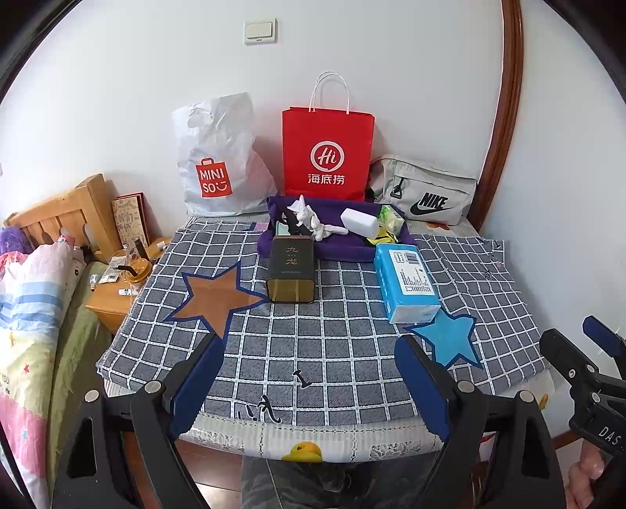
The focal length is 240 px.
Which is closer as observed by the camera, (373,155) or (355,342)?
(355,342)

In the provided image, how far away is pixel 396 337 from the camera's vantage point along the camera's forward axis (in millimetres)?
373

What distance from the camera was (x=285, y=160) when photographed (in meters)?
0.575

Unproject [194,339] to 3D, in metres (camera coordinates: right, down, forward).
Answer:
(-0.190, 0.111, 0.355)

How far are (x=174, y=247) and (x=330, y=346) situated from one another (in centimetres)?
42.5

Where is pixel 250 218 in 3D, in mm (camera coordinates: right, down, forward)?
(-155, -142, 612)

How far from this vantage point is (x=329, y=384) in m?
0.320

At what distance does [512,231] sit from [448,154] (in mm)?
343

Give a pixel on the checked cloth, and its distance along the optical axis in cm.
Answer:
(344,352), 35.6 cm

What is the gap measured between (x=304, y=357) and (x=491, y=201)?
2.845 ft

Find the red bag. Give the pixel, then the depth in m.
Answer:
(328, 152), 0.554 m

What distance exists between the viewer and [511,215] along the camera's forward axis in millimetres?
590

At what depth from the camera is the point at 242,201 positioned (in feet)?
1.896

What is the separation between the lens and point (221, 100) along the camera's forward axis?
376 millimetres

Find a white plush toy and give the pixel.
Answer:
[313,221]

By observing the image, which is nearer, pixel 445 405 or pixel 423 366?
pixel 445 405

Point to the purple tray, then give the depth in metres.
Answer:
(344, 252), 0.492 metres

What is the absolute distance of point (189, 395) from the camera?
0.240 feet

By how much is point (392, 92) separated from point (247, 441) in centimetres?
85.8

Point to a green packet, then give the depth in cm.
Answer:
(391,219), 55.3 cm

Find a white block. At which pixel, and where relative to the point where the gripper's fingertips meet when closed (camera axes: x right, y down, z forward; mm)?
[359,222], offset (107, -140, 367)

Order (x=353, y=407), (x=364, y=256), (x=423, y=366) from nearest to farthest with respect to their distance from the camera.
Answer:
(x=423, y=366)
(x=353, y=407)
(x=364, y=256)

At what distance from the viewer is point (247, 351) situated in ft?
1.142
